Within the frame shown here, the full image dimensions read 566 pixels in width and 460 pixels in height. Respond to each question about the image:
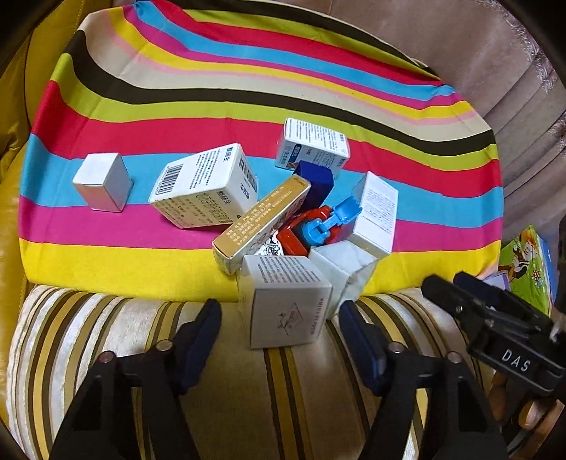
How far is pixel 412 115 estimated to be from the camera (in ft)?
1.27

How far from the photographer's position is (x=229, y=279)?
0.16m

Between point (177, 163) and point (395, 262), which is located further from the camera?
point (395, 262)

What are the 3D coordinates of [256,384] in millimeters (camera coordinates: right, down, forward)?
(-11, 69, 92)

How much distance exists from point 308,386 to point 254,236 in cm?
8.7

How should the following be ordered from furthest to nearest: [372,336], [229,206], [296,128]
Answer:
1. [296,128]
2. [229,206]
3. [372,336]

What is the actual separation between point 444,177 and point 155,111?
0.50 meters

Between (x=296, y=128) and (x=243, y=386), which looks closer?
(x=243, y=386)

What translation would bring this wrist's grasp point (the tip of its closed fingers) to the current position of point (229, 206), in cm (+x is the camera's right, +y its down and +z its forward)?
(-3.0, -5.8, 0.1)

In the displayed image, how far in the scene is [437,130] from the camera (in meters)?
0.36

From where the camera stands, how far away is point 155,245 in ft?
0.51

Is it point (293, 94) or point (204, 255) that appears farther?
point (293, 94)

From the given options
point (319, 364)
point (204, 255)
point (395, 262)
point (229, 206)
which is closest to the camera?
point (319, 364)

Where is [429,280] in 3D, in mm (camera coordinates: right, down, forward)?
(104, 25, 123)

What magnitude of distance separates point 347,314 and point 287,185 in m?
0.09

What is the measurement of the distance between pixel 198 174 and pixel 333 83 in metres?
0.41

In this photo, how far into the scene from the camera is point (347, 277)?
0.12 m

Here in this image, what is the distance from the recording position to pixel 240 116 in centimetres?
23.4

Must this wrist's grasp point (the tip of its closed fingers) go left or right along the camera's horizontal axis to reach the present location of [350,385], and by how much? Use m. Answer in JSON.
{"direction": "right", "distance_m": 0.039}

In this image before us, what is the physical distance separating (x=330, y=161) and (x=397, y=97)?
0.44 m

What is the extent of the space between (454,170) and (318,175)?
38.6 centimetres

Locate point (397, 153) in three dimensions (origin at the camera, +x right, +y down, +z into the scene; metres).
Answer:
(0.195, -0.150, 0.299)

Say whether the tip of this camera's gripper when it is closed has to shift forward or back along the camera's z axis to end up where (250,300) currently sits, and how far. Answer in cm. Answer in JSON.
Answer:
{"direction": "back", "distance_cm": 3.1}

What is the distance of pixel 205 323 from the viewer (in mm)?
89

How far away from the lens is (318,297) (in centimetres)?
10.4

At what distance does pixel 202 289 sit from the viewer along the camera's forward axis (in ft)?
0.51

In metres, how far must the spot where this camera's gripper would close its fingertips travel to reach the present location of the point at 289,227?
0.05
